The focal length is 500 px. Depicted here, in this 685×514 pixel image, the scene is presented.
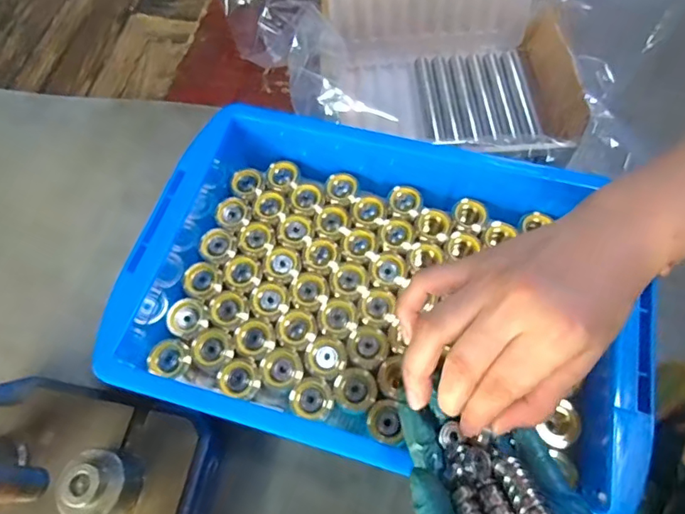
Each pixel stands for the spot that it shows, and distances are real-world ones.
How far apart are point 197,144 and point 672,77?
148.3 centimetres

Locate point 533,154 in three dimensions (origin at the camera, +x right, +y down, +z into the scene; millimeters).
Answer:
(181, -98, 466)

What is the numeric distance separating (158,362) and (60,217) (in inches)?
8.99

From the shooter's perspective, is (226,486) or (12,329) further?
(12,329)

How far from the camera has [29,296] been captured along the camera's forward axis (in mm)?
470

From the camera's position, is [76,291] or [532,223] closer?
[532,223]

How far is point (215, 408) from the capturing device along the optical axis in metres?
0.318

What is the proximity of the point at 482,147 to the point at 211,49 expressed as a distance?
0.352 metres

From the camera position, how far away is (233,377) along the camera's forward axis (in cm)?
36.9

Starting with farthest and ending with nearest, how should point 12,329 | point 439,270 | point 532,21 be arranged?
point 532,21 > point 12,329 > point 439,270

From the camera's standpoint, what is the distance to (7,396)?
0.388m

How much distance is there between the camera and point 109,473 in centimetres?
33.7

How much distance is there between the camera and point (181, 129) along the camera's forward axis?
0.536 metres

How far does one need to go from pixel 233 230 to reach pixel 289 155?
0.086 meters

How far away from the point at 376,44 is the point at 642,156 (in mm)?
297

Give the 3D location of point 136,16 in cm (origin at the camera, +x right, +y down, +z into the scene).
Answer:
(-27.7, -32.3, 65.2)

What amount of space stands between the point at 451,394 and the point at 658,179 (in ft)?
0.535

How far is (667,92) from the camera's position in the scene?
1.410m

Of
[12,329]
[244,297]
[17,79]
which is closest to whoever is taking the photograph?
[244,297]

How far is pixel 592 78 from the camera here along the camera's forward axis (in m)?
0.544

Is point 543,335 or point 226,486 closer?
point 543,335

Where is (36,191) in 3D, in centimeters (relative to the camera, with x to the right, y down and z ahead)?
(-31.5, -6.8, 50.9)

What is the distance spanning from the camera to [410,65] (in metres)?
0.560
